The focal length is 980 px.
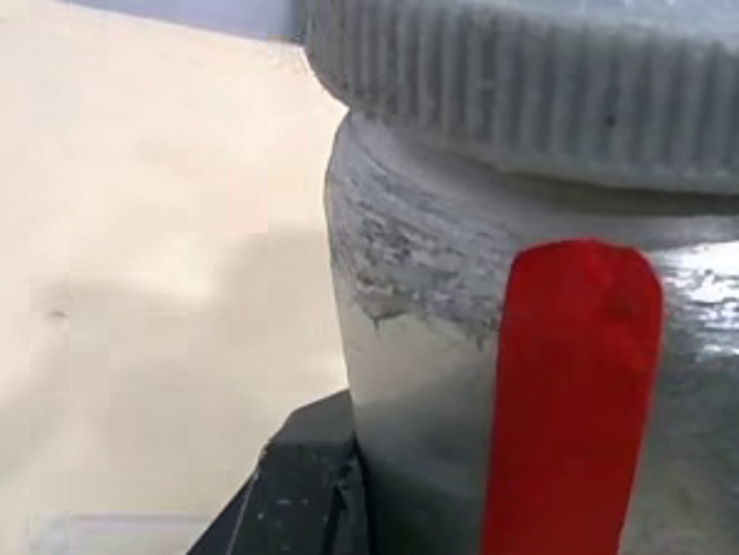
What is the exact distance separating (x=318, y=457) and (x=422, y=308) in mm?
19

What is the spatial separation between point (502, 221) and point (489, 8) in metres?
0.012

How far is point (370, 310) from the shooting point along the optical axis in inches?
2.66

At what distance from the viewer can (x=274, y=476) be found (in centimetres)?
7.5

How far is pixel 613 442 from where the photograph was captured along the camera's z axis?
0.059 metres

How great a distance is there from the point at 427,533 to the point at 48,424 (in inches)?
12.86

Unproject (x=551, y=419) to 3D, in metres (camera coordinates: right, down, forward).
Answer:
(0.012, 0.009, 0.060)

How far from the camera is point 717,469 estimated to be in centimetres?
6.0

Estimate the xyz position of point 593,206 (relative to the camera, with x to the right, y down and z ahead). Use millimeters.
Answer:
(13, -4, 57)

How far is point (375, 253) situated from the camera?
6.6 cm

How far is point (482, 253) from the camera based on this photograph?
0.197 feet

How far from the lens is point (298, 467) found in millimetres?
75

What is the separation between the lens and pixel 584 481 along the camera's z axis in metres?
0.061

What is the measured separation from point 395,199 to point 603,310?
16 mm

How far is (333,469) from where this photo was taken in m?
0.075

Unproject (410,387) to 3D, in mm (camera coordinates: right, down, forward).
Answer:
(3, 8, 66)
